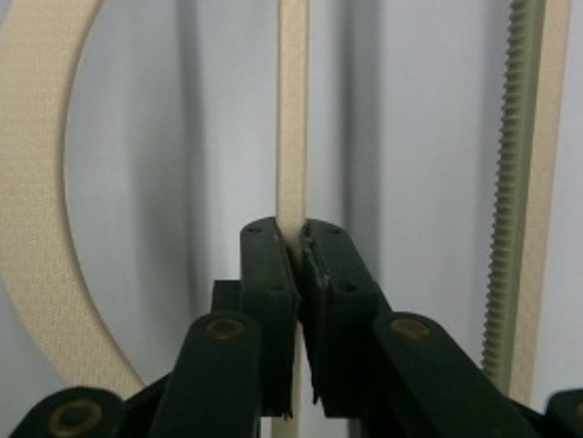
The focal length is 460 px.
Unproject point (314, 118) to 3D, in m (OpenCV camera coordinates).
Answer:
(0.008, -0.034, 0.158)

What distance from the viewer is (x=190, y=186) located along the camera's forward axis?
155 millimetres

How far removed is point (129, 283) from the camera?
155 millimetres

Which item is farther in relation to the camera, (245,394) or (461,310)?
(461,310)

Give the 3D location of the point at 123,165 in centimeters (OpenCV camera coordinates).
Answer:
(-5.8, -1.8, 15.3)

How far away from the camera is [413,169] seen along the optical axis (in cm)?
16.2

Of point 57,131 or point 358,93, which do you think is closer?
point 57,131

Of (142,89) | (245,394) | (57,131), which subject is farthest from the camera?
(142,89)

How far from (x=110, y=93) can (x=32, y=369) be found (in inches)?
3.99

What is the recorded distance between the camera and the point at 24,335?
0.15 m

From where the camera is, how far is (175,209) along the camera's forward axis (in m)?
0.15

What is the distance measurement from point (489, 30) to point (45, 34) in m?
0.14

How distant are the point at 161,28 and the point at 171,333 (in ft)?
0.34

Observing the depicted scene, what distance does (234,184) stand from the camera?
15.7cm

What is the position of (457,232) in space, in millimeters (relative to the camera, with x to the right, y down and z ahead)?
(57, 5, 164)

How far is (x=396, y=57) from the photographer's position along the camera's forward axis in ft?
0.52

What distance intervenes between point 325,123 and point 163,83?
0.186 ft

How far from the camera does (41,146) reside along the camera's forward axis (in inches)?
3.01

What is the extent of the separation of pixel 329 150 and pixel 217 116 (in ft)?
0.13

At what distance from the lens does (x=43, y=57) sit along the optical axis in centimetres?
7.4

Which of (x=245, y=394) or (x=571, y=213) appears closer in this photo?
(x=245, y=394)

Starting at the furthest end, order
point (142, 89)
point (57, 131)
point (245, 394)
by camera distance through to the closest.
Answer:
point (142, 89) → point (57, 131) → point (245, 394)

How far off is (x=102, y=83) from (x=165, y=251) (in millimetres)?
61
